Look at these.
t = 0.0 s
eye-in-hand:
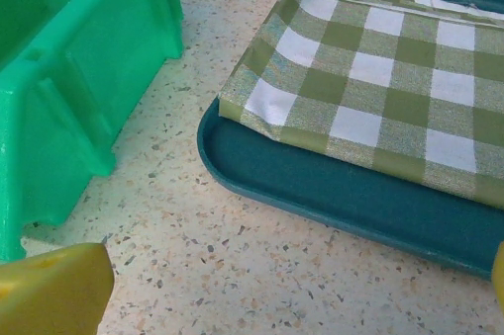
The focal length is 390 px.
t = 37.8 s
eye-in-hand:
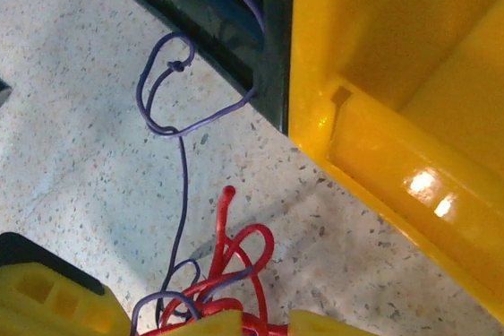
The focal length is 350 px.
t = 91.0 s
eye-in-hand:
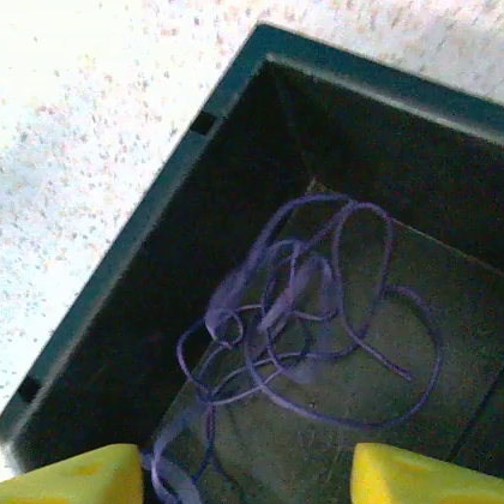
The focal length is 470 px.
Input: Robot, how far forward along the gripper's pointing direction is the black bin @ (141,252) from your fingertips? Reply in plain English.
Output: The black bin @ (141,252) lies ahead of the gripper tips, along the gripper axis, by 0.057 meters.
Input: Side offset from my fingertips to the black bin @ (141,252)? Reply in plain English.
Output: Relative to the jaws, the side-to-side position of the black bin @ (141,252) is 0.029 meters left.
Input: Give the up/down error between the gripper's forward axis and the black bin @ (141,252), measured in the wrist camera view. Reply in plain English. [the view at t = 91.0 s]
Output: Measured in the wrist cam image, the black bin @ (141,252)'s vertical distance from the end effector's aim line is 0.023 meters up.
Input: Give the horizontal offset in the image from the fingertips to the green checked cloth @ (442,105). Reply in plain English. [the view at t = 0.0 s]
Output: The horizontal offset in the image from the tool tip to the green checked cloth @ (442,105) is 0.080 meters right.
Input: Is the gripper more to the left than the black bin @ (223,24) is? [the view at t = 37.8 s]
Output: No
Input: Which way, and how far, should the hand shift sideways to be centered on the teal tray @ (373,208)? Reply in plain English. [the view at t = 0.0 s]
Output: The left/right displacement of the teal tray @ (373,208) relative to the tool tip is 0.034 meters right.
